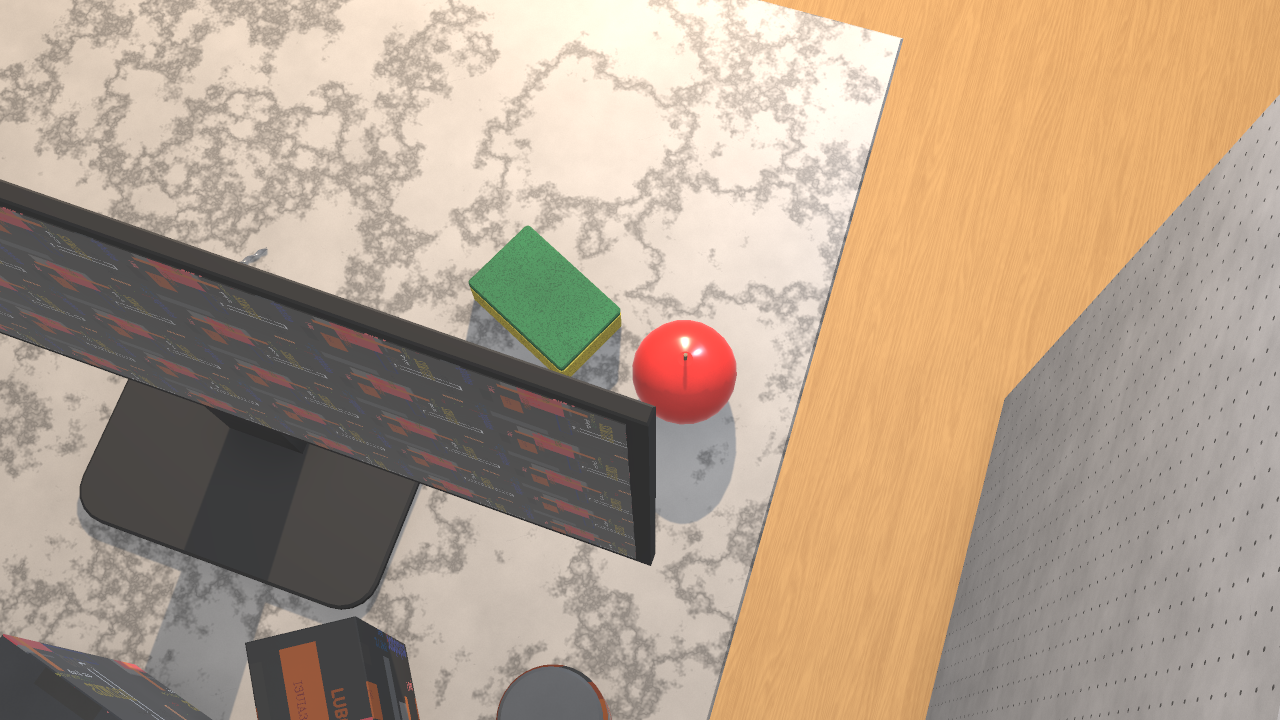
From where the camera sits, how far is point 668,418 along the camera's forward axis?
3.305 feet

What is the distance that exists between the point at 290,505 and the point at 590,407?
53.8cm

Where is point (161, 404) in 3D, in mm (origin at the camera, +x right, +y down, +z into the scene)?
(-334, 31, 1042)

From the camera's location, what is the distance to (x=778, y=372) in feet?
3.460

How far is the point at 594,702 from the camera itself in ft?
2.865

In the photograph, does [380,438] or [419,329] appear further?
[380,438]

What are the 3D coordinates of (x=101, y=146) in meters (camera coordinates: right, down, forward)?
(-0.399, -0.158, 1.107)

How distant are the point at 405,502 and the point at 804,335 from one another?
0.993 feet

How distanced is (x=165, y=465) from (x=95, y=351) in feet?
0.666

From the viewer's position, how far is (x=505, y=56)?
112.4cm

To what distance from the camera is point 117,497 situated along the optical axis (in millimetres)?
1024

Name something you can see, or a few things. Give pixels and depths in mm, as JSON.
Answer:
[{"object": "sponge", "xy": [545, 302], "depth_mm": 1033}]

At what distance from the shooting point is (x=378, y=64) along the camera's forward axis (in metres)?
1.123

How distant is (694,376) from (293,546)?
0.971 feet

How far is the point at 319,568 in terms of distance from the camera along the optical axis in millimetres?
1010

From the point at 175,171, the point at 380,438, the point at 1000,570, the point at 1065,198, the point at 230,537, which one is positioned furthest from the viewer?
the point at 1065,198

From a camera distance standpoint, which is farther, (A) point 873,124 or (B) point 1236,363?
(A) point 873,124

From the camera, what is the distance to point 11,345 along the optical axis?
3.496ft
